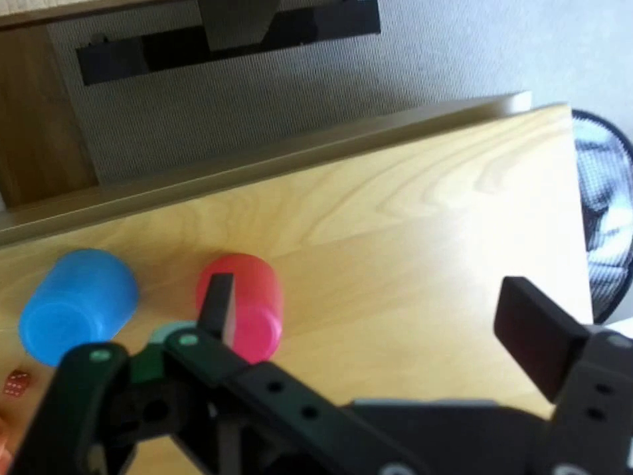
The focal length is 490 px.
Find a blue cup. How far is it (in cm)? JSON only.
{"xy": [82, 304], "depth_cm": 33.0}
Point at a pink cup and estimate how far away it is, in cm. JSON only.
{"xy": [259, 301], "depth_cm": 34.9}
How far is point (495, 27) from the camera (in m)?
1.140
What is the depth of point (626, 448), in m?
0.075
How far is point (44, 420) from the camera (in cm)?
8.7
